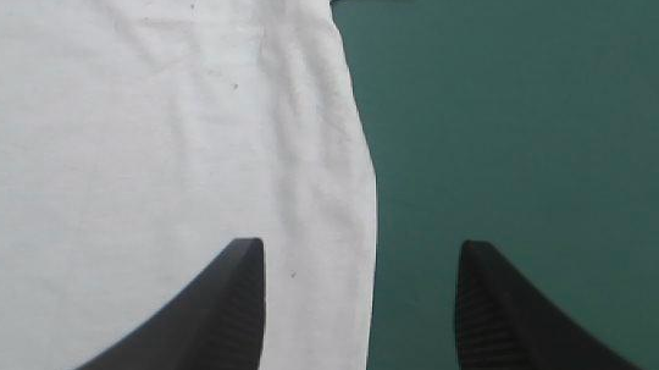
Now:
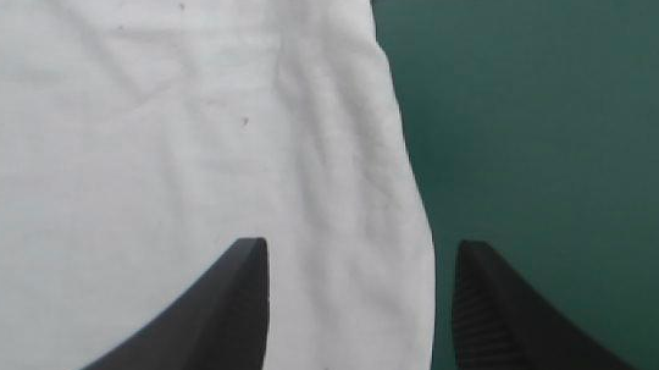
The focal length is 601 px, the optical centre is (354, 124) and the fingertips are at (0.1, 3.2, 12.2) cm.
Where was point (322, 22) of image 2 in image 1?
[295, 11]
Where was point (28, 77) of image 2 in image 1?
[72, 53]
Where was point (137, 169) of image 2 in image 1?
[151, 120]
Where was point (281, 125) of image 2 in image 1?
[262, 89]
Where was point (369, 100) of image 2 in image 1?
[328, 62]
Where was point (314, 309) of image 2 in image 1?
[285, 225]
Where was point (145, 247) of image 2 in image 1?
[153, 180]
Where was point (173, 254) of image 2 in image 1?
[175, 185]
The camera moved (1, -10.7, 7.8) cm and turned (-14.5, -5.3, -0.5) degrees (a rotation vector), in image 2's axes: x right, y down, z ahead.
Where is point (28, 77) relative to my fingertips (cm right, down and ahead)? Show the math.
In image 1: (72, 53)
Lens distortion: small
Without the rotation = (72, 53) rotated by (14.5, 5.3, 0.5) degrees = (123, -106)
Parallax in y = -106 − 77 = -183 px
Pixels from centre = -106 − 124 = -230 px
Depth = (focal length × move down − pixels from centre × move ahead) / parallax = (601 × (-10.7) − (-230) × 7.8) / (-183) = (-6430.7 − (-1794)) / (-183) = -4636.7 / (-183) = 25.3 cm
Right of the camera ≈ -13.5 cm
Down from the camera ≈ -1.9 cm
From the fingertips = (right, down, depth) − fingertips = (-13.5, -1.9, 25.3) − (0.1, 3.2, 12.2) = (-13.6, -5.1, 13.1) cm
Would the fingertips close on that exact spot? no
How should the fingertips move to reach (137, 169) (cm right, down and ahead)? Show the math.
In image 1: (151, 120)
Lens distortion: small
Without the rotation = (151, 120) rotated by (14.5, 5.3, 0.5) degrees = (206, -35)
Parallax in y = -35 − 169 = -204 px
Pixels from centre = -35 − 124 = -159 px
Depth = (focal length × move down − pixels from centre × move ahead) / parallax = (601 × (-10.7) − (-159) × 7.8) / (-204) = (-6430.7 − (-1240.2)) / (-204) = -5190.5 / (-204) = 25.4 cm
Right of the camera = (x − centre x) × depth / focal length = (137 − 354) × 25.4 / 601 = -9.2 cm
Down from the camera = (y − centre y) × depth / focal length = (169 − 124) × 25.4 / 601 = 1.9 cm
From the fingertips = (right, down, depth) − fingertips = (-9.2, 1.9, 25.4) − (0.1, 3.2, 12.2) = (-9.3, -1.3, 13.2) cm
Would the fingertips close on that exact spot? no
